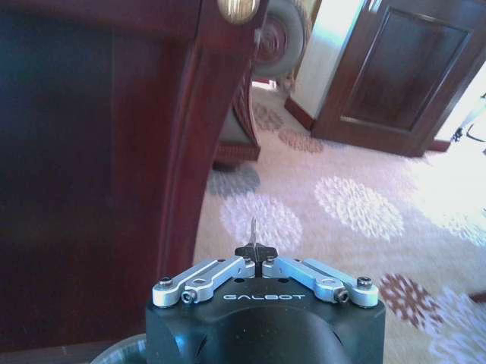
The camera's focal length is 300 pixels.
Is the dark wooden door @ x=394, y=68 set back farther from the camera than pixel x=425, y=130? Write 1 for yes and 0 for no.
0
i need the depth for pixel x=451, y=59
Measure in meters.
1.722 meters
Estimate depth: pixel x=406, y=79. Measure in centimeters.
176.4 centimeters
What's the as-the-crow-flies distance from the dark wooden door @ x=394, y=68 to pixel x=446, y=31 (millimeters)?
304 millimeters
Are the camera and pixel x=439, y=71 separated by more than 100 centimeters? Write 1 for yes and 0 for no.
1
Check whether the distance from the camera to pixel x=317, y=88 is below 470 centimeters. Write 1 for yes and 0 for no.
1
